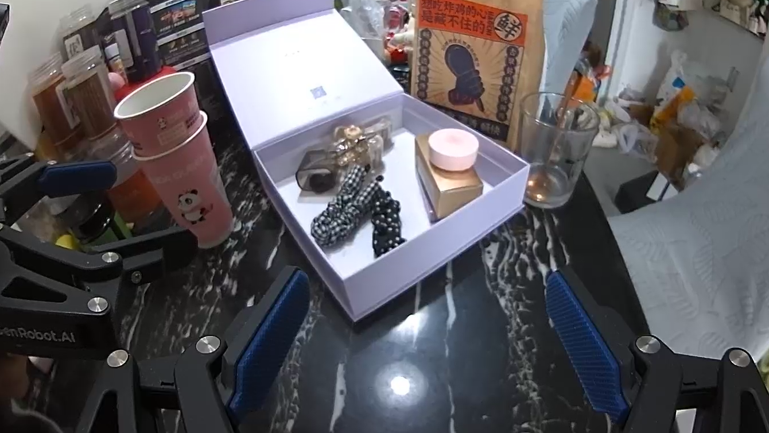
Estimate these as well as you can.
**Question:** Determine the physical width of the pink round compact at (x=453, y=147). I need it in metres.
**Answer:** around 0.047 metres

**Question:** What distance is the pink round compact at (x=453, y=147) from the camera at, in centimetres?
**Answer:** around 33.9 centimetres

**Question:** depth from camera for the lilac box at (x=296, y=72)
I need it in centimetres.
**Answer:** around 44.7 centimetres

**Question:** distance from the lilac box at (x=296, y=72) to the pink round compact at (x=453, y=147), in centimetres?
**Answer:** around 25.7 centimetres

